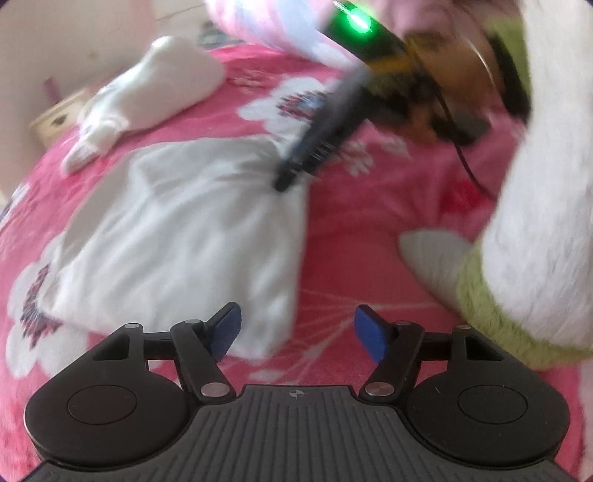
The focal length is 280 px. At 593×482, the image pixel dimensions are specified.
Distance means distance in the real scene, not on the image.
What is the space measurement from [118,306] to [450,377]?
241mm

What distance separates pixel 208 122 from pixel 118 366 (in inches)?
18.16

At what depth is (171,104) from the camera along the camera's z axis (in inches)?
18.56

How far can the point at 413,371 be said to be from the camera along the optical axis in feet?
0.232

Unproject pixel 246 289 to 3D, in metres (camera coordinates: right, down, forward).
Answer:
(-0.038, 0.032, 0.201)

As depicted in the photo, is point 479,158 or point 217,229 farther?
point 479,158

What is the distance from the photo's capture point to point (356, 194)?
29.0cm

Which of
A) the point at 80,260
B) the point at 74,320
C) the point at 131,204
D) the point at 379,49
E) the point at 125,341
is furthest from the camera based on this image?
the point at 131,204

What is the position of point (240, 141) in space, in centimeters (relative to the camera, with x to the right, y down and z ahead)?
(-6.9, -12.1, 31.1)

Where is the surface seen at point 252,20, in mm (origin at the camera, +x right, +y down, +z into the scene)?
(-129, -620, 591)

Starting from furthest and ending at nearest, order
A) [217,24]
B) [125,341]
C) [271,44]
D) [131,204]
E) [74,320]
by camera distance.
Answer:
1. [217,24]
2. [271,44]
3. [131,204]
4. [74,320]
5. [125,341]

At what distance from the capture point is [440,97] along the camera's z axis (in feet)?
0.622

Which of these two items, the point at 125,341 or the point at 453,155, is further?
the point at 453,155

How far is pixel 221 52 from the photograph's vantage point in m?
0.775

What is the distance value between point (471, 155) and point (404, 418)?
37.7 centimetres

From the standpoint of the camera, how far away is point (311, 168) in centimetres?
23.0

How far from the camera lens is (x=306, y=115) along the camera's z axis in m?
0.409

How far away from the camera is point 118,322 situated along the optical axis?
19.1 cm

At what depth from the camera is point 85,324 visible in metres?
0.192

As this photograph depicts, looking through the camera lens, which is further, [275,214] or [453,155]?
[453,155]

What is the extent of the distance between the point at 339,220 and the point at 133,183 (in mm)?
258

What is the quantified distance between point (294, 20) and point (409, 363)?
2.091 feet

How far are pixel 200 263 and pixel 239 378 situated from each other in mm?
92
